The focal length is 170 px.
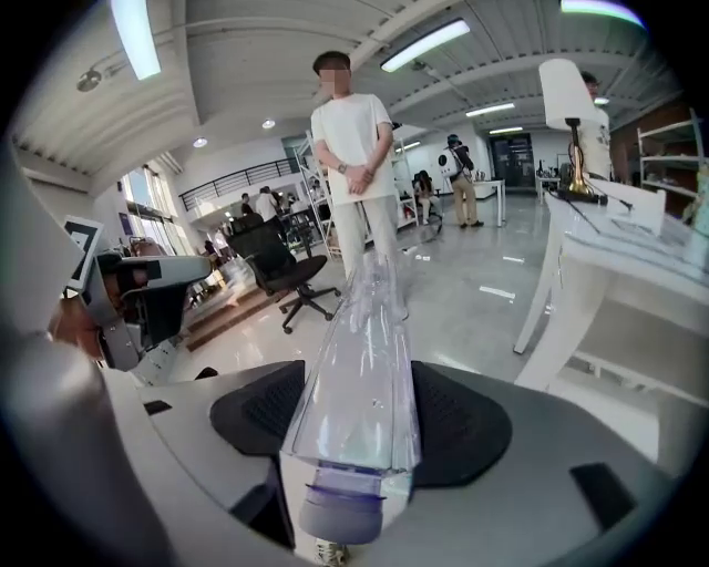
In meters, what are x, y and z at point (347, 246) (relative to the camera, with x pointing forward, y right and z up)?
(0.980, -0.066, 0.212)

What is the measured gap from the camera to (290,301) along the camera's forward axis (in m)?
1.611

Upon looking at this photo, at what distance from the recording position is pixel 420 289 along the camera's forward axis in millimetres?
1420

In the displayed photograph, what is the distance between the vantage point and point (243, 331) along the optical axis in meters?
1.564

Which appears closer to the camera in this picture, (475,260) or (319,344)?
(319,344)

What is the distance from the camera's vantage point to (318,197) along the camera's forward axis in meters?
2.642

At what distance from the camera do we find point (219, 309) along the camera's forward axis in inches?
72.86

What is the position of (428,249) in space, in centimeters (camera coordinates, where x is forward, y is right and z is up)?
(214.3, 94.4, 43.6)

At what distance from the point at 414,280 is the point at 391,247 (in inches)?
27.92

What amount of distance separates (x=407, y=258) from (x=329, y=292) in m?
1.057

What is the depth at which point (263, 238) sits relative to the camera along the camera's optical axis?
4.936 feet

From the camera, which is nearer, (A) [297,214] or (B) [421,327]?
(B) [421,327]

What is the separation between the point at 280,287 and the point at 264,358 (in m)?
0.586

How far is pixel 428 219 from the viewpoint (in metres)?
3.651

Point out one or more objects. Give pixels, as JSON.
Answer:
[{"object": "clear plastic bottle", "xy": [360, 332]}]

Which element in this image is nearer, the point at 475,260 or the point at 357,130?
the point at 357,130

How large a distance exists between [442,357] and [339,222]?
3.153 ft

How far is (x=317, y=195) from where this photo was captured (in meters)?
2.621
